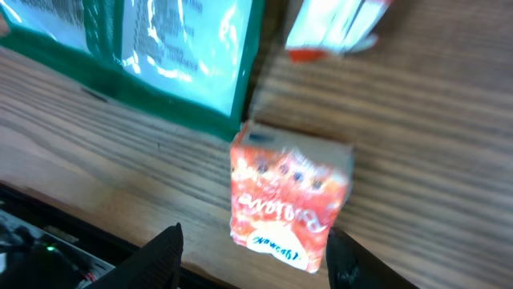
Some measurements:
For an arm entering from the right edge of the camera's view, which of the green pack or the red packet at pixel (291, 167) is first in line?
the red packet

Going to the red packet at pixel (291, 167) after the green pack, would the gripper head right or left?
right

